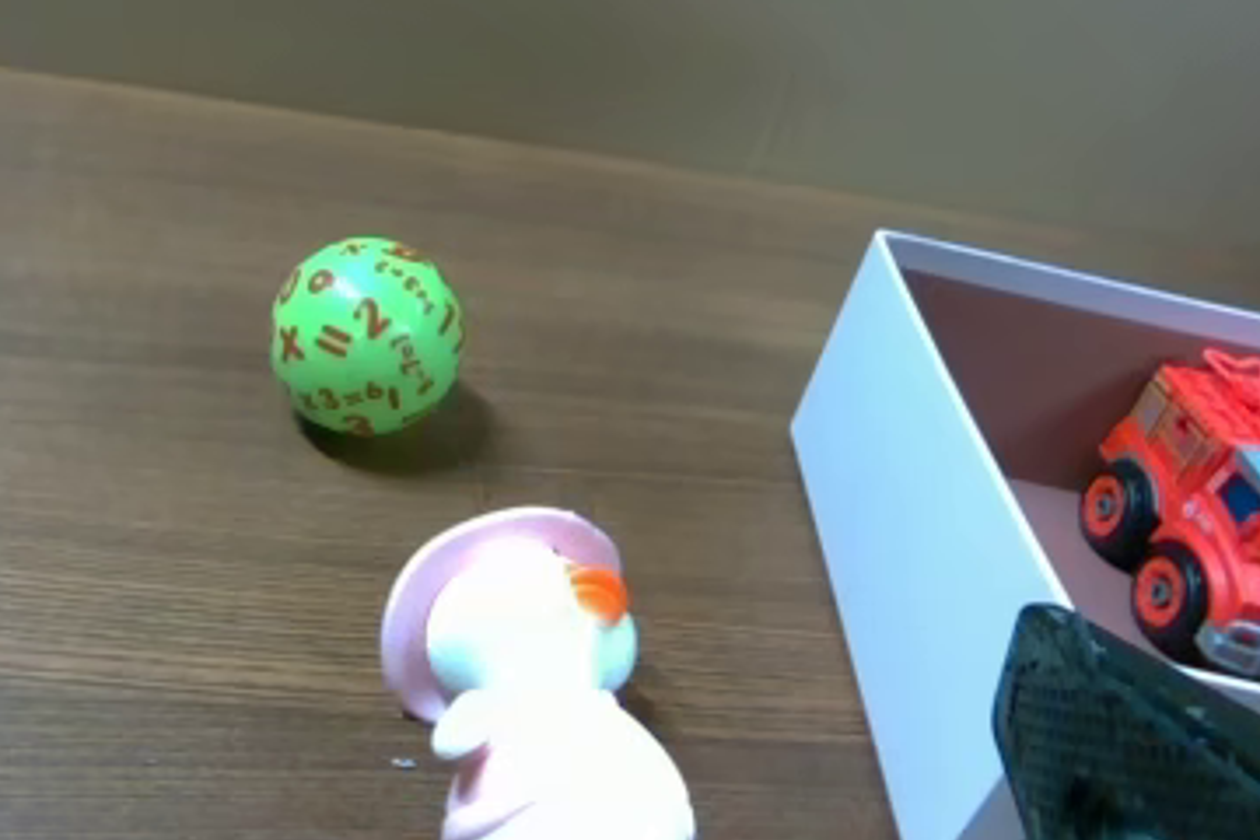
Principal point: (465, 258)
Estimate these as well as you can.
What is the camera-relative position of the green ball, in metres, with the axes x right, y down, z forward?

-0.029, 0.019, 0.352

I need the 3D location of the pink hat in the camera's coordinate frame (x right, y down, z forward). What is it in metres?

0.020, 0.069, 0.296

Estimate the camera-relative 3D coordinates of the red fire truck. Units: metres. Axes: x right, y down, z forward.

0.242, 0.078, 0.354

